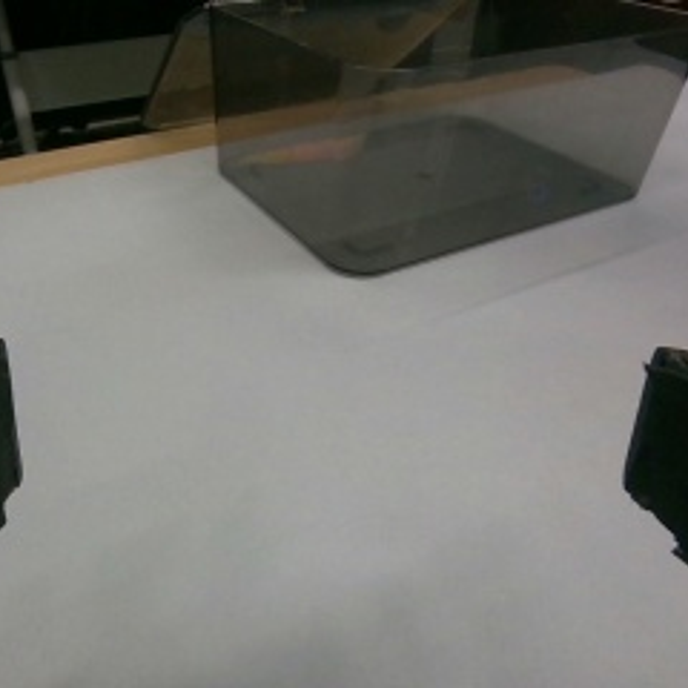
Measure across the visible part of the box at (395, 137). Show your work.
True span: about 25.0 cm
Opposite edges: (219, 137), (657, 137)
Span in the image = 657 - 219 = 438 px
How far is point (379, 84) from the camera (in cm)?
24.6
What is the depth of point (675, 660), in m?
0.16
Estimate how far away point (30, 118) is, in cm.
158.3
